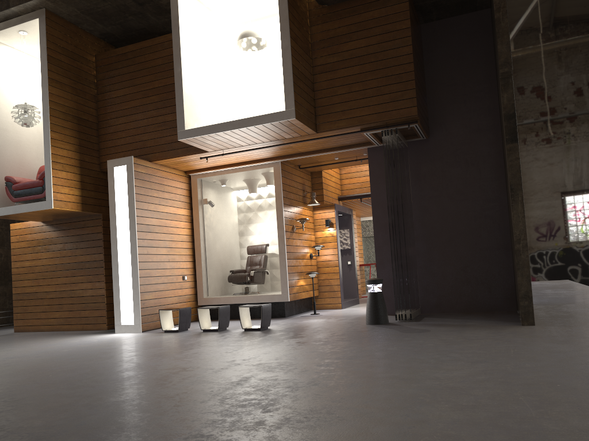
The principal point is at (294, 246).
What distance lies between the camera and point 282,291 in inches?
381

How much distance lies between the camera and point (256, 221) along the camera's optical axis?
11.8 meters

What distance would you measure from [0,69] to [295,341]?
312 inches

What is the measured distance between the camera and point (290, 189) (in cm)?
1015

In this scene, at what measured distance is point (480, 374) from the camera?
3.86 metres

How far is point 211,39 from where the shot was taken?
900cm

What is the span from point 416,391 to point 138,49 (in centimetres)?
854

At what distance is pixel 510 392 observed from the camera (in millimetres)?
3271

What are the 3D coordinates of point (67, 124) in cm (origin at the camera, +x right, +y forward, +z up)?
(-408, 913, 218)

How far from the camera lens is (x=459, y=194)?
28.4 ft

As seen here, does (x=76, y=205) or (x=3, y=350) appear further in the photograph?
(x=76, y=205)

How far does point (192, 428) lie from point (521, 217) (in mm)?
5141

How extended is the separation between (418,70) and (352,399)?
6272mm

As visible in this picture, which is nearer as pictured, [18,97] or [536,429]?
[536,429]

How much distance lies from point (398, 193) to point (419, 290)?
1.87 meters

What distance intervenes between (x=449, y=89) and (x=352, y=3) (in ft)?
7.25

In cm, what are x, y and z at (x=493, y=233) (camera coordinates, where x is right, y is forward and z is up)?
(330, 844, 21)

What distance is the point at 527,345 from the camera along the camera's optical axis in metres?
4.95

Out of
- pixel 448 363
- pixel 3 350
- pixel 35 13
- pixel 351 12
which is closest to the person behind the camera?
pixel 448 363

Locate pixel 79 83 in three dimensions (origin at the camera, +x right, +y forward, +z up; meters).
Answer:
(-4.00, 9.50, 3.03)

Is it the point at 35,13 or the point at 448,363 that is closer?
the point at 448,363

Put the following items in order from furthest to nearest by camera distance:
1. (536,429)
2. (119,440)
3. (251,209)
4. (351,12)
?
(251,209) → (351,12) → (119,440) → (536,429)

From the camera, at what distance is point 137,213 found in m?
8.92
